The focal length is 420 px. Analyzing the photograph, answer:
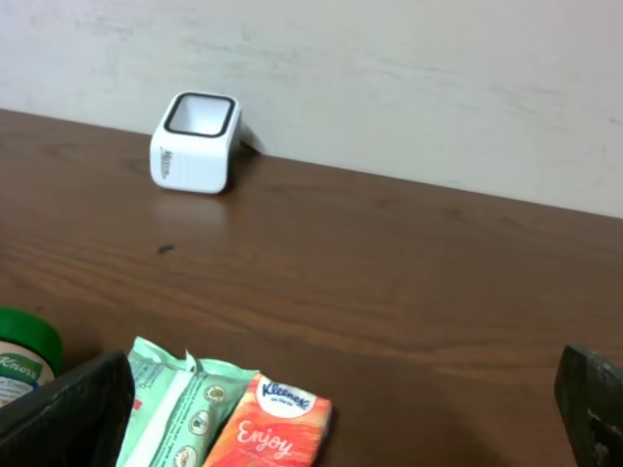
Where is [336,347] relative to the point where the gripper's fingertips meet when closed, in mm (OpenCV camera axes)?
(14, 52, 226)

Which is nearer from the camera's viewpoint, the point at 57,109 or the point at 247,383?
the point at 247,383

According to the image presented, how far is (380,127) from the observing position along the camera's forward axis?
56.3 centimetres

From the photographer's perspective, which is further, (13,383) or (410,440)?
(410,440)

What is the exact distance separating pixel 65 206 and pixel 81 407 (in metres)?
0.430

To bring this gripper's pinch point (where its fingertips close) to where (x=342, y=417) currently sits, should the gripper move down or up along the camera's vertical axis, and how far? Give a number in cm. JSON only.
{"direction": "down", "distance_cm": 8.4}

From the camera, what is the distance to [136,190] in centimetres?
49.5

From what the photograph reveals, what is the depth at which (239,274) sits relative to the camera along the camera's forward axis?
38.3 cm

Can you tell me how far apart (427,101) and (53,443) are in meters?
0.539

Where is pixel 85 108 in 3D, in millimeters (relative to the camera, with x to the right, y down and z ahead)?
(-334, -186, 642)

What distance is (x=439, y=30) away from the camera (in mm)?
490

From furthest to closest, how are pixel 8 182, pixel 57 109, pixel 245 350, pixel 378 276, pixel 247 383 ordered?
pixel 57 109, pixel 8 182, pixel 378 276, pixel 245 350, pixel 247 383

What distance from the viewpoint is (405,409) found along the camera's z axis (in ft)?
0.914

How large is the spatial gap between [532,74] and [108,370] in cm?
55.4

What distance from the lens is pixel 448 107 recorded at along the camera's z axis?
20.90 inches

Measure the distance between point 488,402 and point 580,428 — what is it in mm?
229

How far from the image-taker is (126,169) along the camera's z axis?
537mm

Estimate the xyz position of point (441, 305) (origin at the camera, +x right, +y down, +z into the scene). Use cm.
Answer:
(11.8, 6.5, 37.3)

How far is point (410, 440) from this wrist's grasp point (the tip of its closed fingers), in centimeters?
19.9

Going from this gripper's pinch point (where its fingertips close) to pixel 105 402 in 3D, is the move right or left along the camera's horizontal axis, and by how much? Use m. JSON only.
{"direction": "left", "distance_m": 0.048}

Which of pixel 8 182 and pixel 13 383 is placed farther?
pixel 8 182

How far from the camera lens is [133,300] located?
0.344 meters

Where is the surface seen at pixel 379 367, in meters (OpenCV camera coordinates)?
(0.050, 0.099, 0.307)

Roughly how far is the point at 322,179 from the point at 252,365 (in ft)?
1.060

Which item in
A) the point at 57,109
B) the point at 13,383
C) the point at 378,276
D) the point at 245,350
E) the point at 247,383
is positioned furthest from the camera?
the point at 57,109

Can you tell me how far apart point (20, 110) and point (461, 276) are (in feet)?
2.254

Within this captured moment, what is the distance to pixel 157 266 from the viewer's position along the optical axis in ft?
1.253
